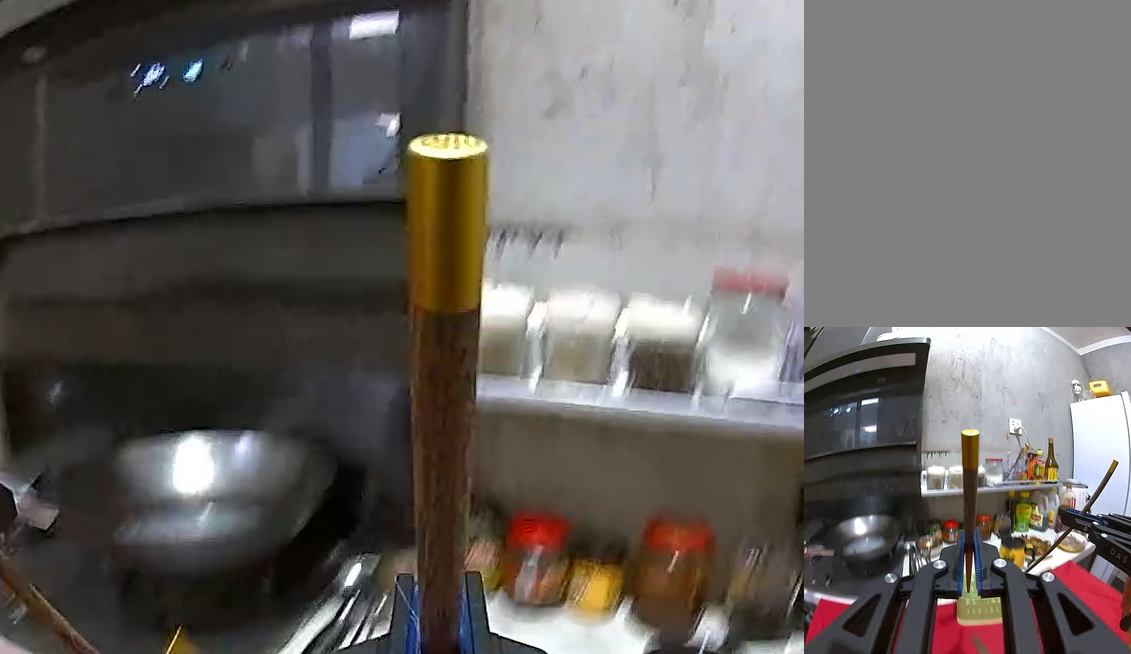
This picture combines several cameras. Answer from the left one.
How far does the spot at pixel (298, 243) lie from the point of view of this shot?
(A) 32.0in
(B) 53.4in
(A)
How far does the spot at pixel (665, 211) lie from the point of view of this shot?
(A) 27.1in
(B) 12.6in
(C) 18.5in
(A)
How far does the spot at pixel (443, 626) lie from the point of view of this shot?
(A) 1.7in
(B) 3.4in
(B)
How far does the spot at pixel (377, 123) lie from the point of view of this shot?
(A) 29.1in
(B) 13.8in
(A)
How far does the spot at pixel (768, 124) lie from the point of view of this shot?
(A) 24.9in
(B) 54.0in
(A)
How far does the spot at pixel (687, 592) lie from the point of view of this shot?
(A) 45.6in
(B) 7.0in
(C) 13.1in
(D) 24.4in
(D)
